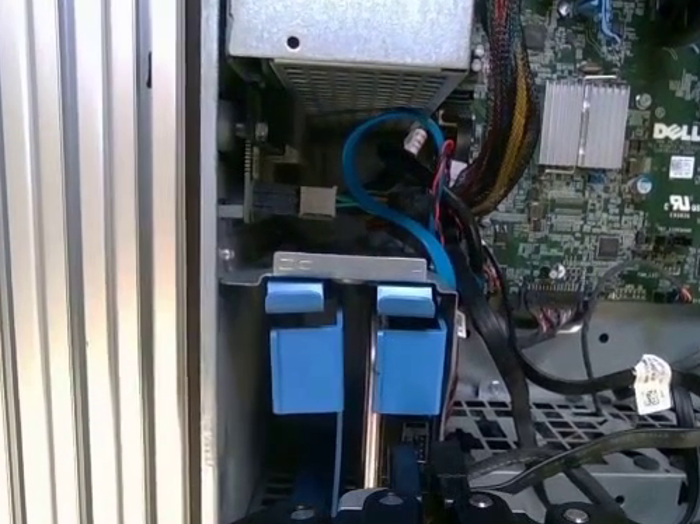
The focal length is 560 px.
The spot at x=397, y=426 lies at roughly 0.17 m from the camera.
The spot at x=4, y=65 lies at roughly 0.31 m from the camera.
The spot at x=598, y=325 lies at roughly 0.31 m from the camera.
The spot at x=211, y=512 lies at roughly 0.16 m from the camera.
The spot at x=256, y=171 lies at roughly 0.18 m from the camera.
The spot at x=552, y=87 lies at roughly 0.28 m from the camera.
